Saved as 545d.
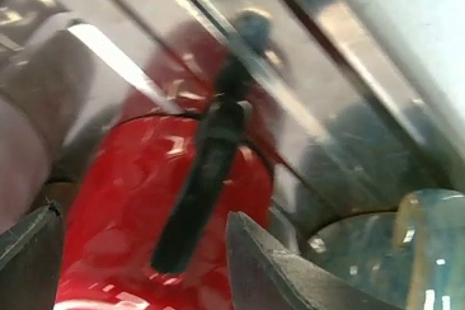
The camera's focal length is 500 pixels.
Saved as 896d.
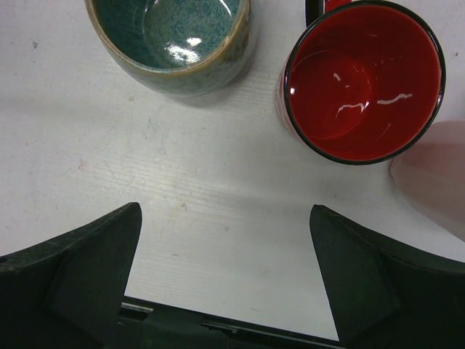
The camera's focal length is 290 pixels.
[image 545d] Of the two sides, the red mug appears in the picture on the left.
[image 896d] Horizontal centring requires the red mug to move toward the left.
